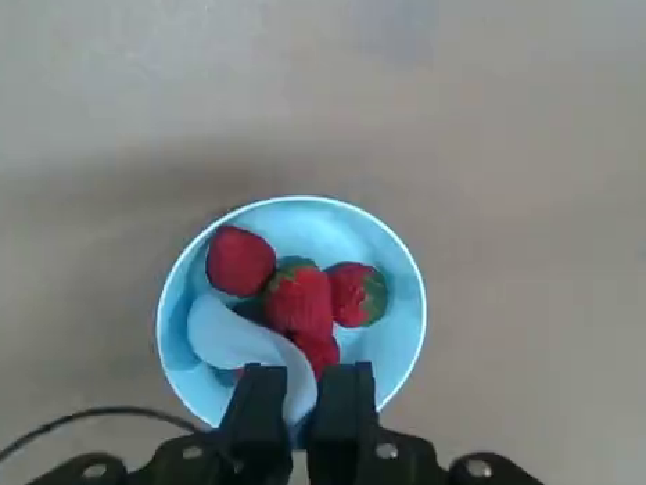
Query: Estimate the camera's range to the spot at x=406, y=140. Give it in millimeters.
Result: Maybe 277 mm.
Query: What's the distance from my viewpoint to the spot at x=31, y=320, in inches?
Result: It's about 10.2 in away.
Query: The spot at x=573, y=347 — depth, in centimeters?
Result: The depth is 33.8 cm.
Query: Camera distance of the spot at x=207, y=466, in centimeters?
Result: It's about 10.2 cm away.
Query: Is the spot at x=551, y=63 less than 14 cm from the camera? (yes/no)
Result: no
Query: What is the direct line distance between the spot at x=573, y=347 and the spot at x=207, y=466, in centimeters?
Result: Somewhere around 29.9 cm.
